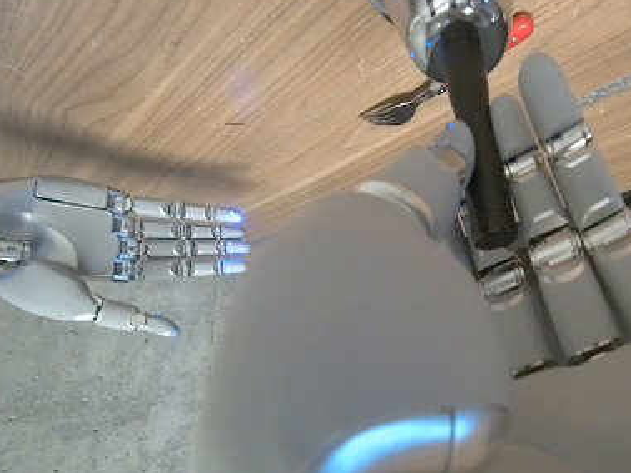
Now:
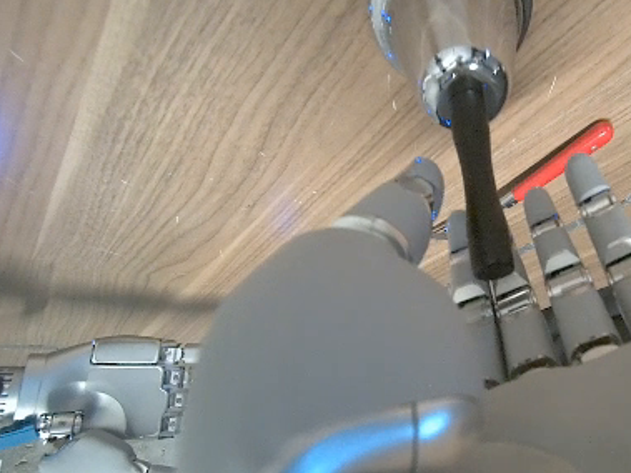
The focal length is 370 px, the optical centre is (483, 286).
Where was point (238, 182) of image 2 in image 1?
[159, 10]
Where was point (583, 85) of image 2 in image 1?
out of view
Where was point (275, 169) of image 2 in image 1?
[198, 1]
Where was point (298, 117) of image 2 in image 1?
out of view
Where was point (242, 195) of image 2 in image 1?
[164, 28]
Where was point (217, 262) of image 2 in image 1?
[142, 109]
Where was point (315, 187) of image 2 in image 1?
[242, 33]
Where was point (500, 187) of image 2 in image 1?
hidden
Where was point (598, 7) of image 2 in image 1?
out of view
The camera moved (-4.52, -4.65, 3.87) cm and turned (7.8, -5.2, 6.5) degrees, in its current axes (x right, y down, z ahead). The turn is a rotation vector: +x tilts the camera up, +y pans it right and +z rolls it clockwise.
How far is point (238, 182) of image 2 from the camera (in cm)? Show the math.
Match in image 1: (159, 10)
Lens distortion: small, but non-square pixels can throw off triangulation
Depth by eye ≈ 25.8 cm
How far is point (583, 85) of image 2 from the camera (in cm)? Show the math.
Match in image 1: out of view, so can't triangulate
Depth by eye ≈ 23.0 cm
